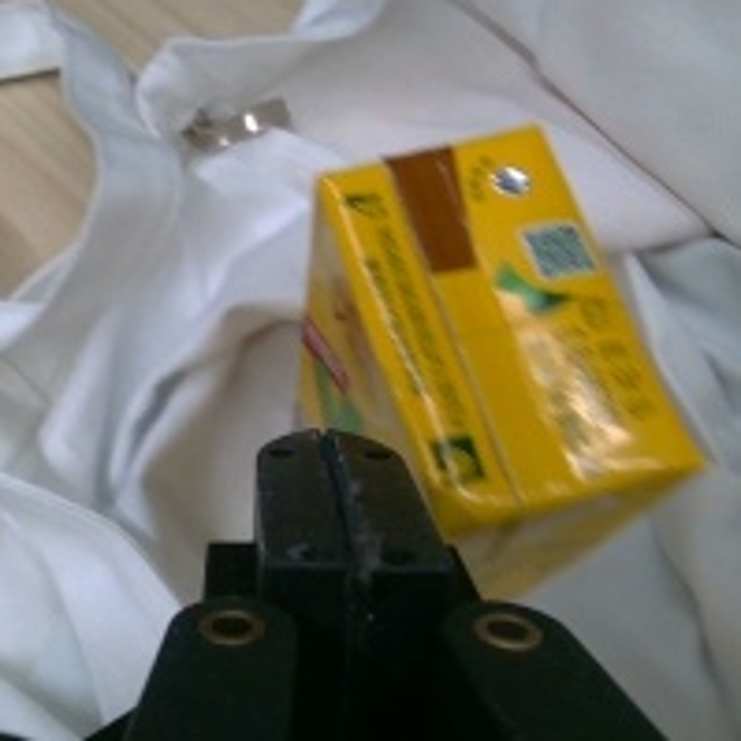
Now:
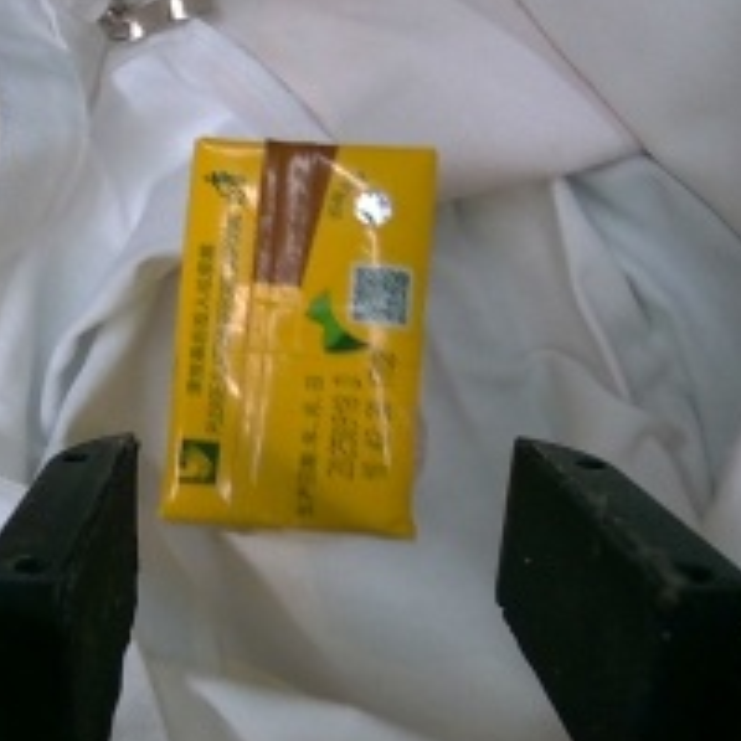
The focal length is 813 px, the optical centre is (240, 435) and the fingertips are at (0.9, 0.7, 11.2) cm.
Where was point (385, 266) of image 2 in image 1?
[549, 223]
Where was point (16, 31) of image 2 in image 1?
[114, 120]
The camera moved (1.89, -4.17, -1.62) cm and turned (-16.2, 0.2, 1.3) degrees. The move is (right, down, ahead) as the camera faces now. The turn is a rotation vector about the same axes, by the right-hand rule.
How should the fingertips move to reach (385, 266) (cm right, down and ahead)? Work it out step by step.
In image 1: (549, 223)
Lens distortion: small
Corrected for the turn = (549, 223) rotated by (16.2, -0.2, -1.3) degrees = (577, -58)
Disparity in y = -58 - 266 = -324 px
Pixels from centre = -58 - 435 = -493 px
Depth = (focal length * move down - pixels from centre * move ahead) / disparity = (813 * (-4.17) - (-493) * (-1.62)) / (-324) = (-3390.21 - 798.66) / (-324) = -4188.87 / (-324) = 12.9 cm
Right of the camera = (x - centre x) * depth / focal length = (385 - 240) * 12.9 / 813 = 2.3 cm
Down from the camera = (y - centre y) * depth / focal length = (266 - 435) * 12.9 / 813 = -2.7 cm
From the fingertips = (right, down, depth) - fingertips = (2.3, -2.7, 12.9) - (0.9, 0.7, 11.2) = (1.4, -3.4, 1.7) cm
If I closed now, would that point be between the fingertips? no
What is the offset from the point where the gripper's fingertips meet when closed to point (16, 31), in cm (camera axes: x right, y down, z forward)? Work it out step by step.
In image 1: (114, 120)
Lens distortion: small
Corrected for the turn = (114, 120) rotated by (16.2, -0.2, -1.3) degrees = (78, -183)
Disparity in y = -183 - 31 = -214 px
Pixels from centre = -183 - 435 = -618 px
Depth = (focal length * move down - pixels from centre * move ahead) / disparity = (813 * (-4.17) - (-618) * (-1.62)) / (-214) = (-3390.21 - 1001.16) / (-214) = -4391.37 / (-214) = 20.5 cm
Right of the camera = (x - centre x) * depth / focal length = (16 - 240) * 20.5 / 813 = -5.6 cm
Down from the camera = (y - centre y) * depth / focal length = (31 - 435) * 20.5 / 813 = -10.2 cm
From the fingertips = (right, down, depth) - fingertips = (-5.6, -10.2, 20.5) - (0.9, 0.7, 11.2) = (-6.5, -10.9, 9.3) cm
If I closed now, would that point be between the fingertips? no
